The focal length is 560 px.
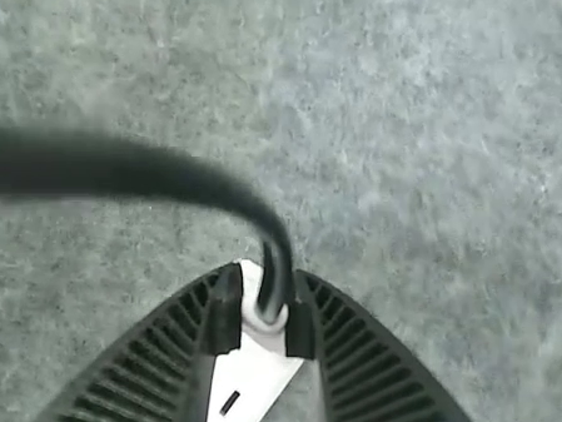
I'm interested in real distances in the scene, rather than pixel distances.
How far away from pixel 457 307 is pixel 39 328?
0.119m

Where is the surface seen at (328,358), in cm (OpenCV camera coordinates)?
(0.8, 2.6, 10.0)

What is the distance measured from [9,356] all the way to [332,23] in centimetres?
13.3

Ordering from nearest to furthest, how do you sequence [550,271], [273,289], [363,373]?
[363,373], [273,289], [550,271]

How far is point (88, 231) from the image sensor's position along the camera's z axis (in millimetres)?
166

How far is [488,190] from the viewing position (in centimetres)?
15.9

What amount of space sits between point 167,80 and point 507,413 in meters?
0.136

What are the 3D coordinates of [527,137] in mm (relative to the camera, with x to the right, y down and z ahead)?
(71, -21, 159)

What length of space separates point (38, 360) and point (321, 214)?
0.091 m

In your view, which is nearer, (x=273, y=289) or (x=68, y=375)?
(x=273, y=289)

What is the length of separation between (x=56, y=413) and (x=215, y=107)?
10.0cm

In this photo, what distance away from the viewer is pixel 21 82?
6.58 inches

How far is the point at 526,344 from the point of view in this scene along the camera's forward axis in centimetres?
15.8

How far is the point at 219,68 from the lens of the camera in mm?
164

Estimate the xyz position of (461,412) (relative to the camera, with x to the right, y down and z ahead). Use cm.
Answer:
(2.8, 3.1, 8.6)

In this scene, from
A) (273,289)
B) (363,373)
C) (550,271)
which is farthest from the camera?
(550,271)

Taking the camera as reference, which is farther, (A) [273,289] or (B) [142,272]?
(B) [142,272]

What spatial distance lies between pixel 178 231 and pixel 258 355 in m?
0.042

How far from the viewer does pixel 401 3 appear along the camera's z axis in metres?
0.162

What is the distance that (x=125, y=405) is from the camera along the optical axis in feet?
0.288

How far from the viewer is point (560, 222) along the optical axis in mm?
158

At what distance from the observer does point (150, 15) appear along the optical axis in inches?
6.52
